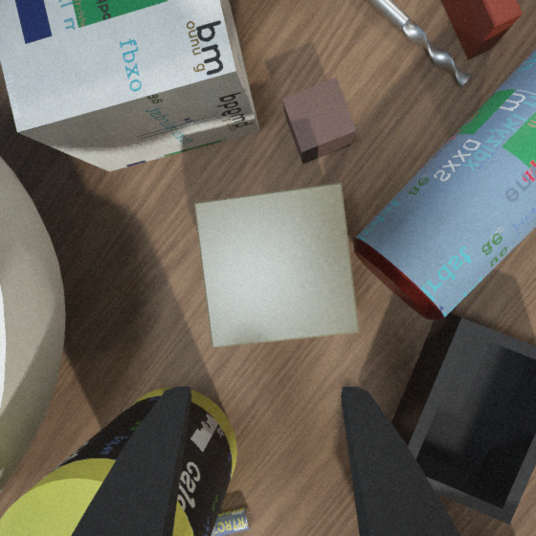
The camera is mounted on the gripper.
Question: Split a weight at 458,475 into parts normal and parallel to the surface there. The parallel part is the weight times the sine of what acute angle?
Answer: 90 deg.

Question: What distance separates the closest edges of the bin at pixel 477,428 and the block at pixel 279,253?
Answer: 43 millimeters.

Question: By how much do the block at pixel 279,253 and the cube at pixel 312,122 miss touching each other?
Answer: 21 millimeters.

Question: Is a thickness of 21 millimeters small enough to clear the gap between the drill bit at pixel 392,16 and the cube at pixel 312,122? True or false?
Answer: True.

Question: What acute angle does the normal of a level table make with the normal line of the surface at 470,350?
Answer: 0 deg.

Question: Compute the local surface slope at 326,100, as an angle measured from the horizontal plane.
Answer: 0 deg.

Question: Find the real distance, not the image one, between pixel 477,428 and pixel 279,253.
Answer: 141 millimeters.

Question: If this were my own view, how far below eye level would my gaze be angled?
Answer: 84 deg.

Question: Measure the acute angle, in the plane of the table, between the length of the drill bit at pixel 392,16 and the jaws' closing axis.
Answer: 44 deg.

